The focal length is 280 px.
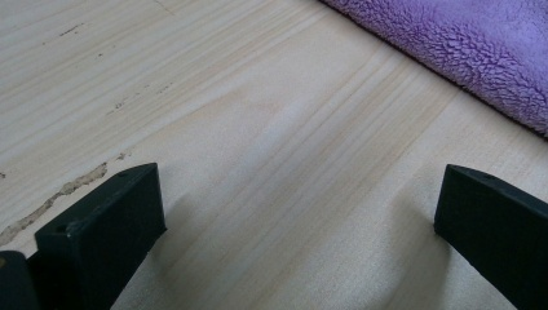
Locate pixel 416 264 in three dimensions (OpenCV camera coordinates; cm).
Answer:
(4.7, 3.6, 9.3)

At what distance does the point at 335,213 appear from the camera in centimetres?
10.0

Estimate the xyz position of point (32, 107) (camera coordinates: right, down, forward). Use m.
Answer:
(-0.105, -0.021, 0.121)

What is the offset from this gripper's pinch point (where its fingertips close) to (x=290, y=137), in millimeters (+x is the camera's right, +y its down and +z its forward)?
(-3, -15, 1)

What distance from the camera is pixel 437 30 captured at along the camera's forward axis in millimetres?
123

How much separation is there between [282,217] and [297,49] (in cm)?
8.3

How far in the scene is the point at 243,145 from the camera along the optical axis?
0.371 ft

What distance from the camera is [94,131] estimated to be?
0.116 meters

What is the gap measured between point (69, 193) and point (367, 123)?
0.120 m

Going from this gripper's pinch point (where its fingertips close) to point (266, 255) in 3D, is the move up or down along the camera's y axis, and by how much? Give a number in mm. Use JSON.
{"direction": "down", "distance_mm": 26}

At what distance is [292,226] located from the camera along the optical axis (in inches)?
3.88

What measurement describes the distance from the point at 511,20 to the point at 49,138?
20.9 cm

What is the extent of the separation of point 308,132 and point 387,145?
0.032 m

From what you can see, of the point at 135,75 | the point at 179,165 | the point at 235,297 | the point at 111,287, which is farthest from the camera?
the point at 135,75

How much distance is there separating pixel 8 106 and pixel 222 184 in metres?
0.103

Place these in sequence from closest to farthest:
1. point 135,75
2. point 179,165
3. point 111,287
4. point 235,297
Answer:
point 111,287 < point 235,297 < point 179,165 < point 135,75

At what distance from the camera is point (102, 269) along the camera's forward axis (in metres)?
0.061

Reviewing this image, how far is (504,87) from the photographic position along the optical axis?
113 mm

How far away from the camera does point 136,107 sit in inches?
4.77

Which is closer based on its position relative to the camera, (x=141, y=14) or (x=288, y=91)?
(x=288, y=91)

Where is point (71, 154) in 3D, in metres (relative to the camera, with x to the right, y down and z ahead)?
(-0.081, 0.000, 0.111)

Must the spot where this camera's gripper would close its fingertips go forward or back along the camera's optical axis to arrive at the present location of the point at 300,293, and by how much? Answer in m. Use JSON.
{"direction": "back", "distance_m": 0.025}

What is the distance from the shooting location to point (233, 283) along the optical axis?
0.090m

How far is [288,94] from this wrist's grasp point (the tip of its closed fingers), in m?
0.036

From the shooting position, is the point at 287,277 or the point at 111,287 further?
the point at 287,277

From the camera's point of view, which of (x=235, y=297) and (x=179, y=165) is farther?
(x=179, y=165)

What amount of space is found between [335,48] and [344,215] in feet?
0.270
